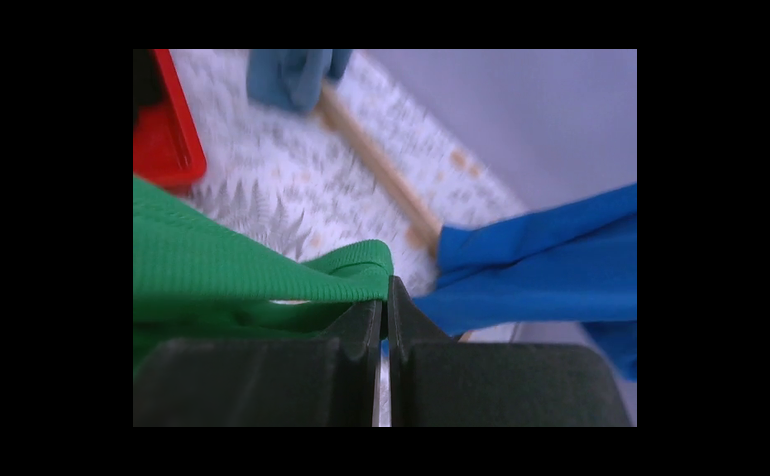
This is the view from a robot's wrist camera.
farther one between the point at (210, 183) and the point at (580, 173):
the point at (580, 173)
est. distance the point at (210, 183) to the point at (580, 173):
61.2 cm
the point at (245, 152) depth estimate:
44.7 cm
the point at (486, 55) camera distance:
52.2 cm
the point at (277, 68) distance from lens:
47.7 cm
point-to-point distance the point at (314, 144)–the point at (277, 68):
11.8 cm
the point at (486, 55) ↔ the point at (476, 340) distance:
46.4 cm
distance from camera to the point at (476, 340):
53.4 cm
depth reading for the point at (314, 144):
50.2 cm
